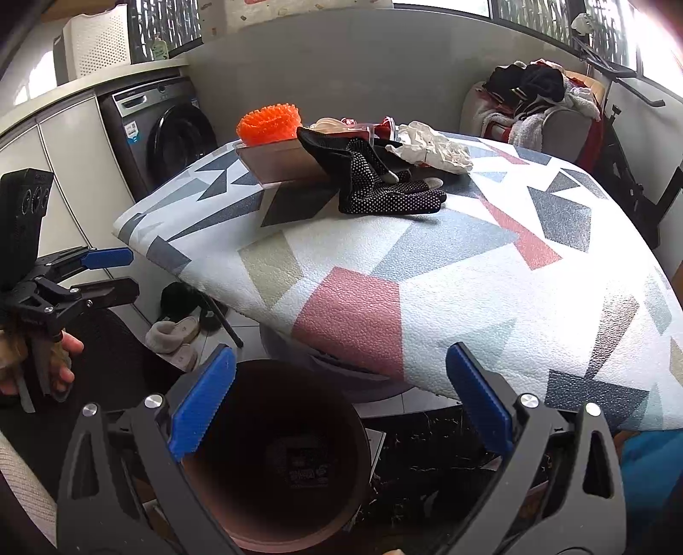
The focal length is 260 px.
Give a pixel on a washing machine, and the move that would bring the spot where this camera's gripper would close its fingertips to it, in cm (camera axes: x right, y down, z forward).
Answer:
(171,132), offset (-72.3, -63.3, 69.2)

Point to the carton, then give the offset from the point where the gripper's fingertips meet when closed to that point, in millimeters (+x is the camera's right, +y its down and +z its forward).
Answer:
(305, 470), offset (-62, 294, 220)

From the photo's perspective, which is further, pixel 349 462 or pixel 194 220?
pixel 194 220

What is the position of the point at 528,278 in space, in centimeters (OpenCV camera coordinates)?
(15.6, 0.4, 18.0)

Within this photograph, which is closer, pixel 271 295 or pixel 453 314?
pixel 453 314

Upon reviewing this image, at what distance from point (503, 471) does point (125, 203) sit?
105.2cm

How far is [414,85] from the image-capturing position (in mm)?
1004

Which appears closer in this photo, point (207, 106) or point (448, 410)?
point (448, 410)

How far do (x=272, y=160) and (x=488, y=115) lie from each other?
106.6 cm

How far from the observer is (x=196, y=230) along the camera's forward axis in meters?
0.299

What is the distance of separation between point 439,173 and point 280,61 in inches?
44.37

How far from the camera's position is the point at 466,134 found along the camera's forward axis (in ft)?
3.382

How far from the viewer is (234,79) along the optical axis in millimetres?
948

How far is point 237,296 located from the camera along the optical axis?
214 millimetres

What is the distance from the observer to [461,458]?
1.468 feet

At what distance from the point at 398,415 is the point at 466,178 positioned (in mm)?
530

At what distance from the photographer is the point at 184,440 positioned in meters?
0.061

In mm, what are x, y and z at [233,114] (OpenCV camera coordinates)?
(-552, -812, 1080)

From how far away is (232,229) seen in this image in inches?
11.19
